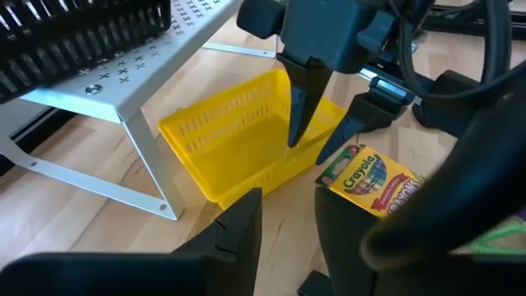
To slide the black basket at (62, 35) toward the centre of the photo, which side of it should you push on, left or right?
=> left
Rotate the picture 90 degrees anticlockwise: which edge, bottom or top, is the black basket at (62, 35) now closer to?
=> bottom
